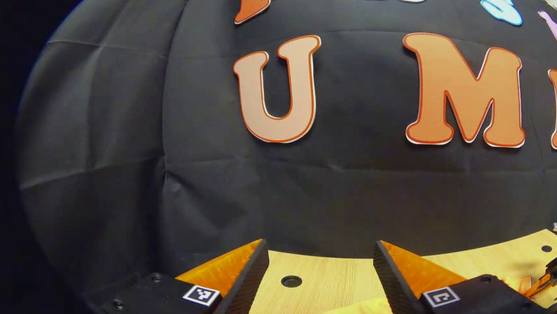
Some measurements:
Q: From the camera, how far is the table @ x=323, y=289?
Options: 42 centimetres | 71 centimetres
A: 42 centimetres
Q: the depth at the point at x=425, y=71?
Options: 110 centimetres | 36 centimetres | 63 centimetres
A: 36 centimetres
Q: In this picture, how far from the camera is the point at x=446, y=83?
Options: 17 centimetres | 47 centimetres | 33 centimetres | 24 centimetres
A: 33 centimetres
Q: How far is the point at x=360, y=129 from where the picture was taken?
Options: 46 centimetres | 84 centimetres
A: 46 centimetres
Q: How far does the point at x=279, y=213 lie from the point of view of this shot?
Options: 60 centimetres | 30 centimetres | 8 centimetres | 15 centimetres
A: 60 centimetres
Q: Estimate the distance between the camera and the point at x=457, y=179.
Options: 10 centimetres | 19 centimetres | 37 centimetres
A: 37 centimetres
